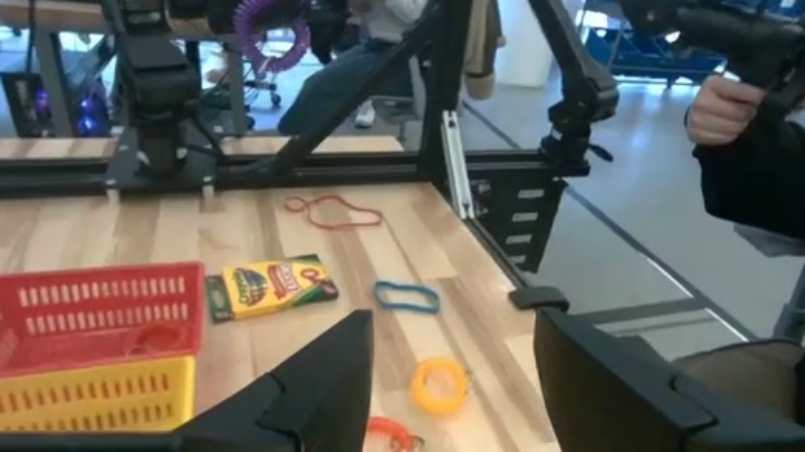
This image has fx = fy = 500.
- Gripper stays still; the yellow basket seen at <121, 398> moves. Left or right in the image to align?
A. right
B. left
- A.
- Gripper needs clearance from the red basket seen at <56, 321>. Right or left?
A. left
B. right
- B.
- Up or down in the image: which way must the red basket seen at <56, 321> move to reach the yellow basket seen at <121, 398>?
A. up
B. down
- B.
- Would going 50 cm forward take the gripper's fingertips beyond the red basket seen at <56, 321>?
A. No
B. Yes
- B.
